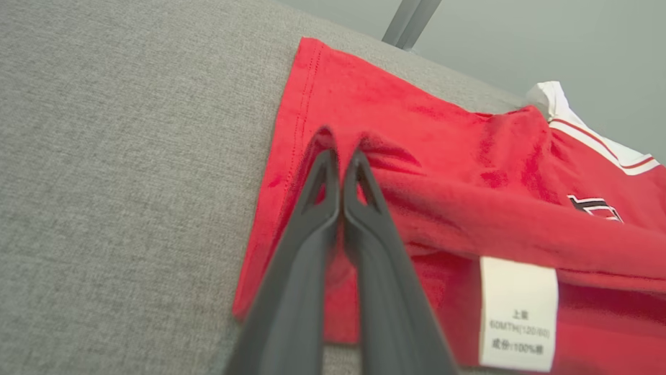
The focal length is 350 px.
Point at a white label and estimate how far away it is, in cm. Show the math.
Pixel: (520, 285)
Opposite edges: (518, 369), (519, 263)
Size in the image = sqrt((519 - 518)^2 + (369 - 263)^2) = 106 px
True size ≈ 3.3 cm
Distance = focal length * true size / size in the image = 350 * 3.3 / 106 = 10.9 cm
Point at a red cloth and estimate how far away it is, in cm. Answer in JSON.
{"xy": [507, 179], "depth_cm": 24.2}
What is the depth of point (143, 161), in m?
0.156
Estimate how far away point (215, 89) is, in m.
0.205
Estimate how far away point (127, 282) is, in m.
0.123
